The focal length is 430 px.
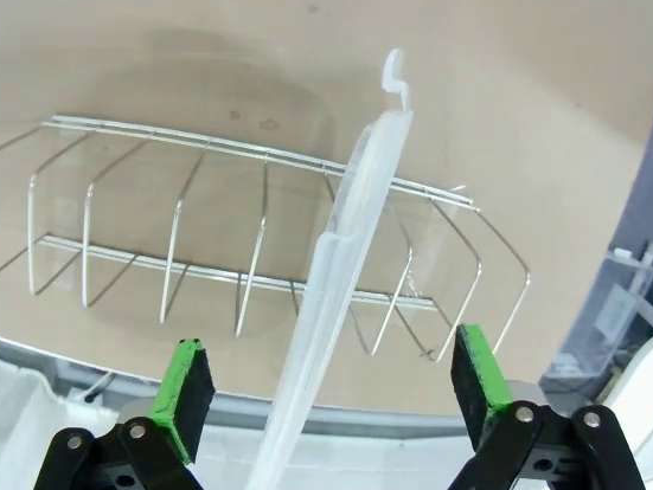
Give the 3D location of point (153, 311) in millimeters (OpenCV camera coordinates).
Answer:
(-130, 51, 306)

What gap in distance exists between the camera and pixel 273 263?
303 millimetres

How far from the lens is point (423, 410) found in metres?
0.384

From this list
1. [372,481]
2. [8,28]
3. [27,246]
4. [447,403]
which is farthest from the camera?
[372,481]

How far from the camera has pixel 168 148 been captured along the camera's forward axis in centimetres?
26.0

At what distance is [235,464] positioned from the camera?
1.309 m

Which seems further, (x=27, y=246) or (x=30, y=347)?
(x=30, y=347)

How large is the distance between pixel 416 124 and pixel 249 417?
4.777ft

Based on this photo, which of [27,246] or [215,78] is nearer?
[215,78]

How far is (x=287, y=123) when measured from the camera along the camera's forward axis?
10.42 inches

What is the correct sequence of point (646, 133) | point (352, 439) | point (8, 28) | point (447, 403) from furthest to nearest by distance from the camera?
point (352, 439) → point (447, 403) → point (646, 133) → point (8, 28)

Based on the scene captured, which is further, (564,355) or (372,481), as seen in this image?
(564,355)

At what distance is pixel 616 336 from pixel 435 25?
1.746 m

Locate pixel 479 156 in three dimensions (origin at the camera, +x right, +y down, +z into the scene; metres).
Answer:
(0.108, -0.062, 0.289)

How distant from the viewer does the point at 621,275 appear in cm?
140.4

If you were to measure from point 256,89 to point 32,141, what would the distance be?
0.161 metres

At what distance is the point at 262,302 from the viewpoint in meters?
0.313

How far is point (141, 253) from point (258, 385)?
146 mm

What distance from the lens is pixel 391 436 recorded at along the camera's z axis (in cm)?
158.3

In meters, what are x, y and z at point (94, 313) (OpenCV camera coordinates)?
(-0.180, 0.053, 0.300)

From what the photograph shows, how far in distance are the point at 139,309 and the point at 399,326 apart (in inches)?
8.01

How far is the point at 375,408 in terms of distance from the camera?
0.373m

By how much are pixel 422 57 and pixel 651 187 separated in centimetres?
163.2
